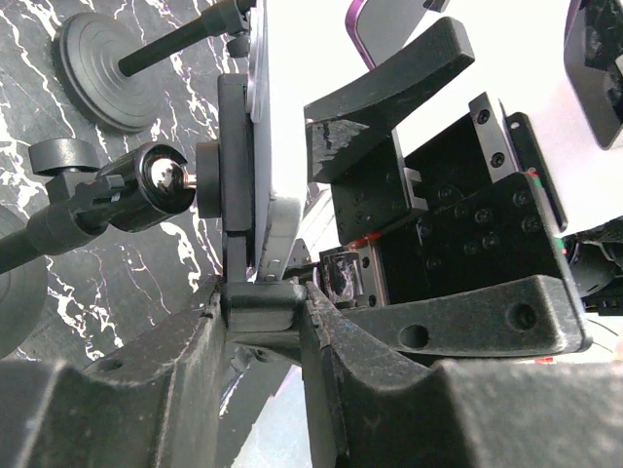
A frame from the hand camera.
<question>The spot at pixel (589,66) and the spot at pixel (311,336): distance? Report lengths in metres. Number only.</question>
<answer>0.125</answer>
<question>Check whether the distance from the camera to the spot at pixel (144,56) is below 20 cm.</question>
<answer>No</answer>
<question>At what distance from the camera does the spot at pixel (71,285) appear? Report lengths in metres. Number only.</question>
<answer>0.303</answer>
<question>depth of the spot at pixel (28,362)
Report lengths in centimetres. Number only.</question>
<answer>3.2</answer>
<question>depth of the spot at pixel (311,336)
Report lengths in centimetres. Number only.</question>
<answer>9.3</answer>
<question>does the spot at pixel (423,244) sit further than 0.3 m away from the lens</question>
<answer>No</answer>
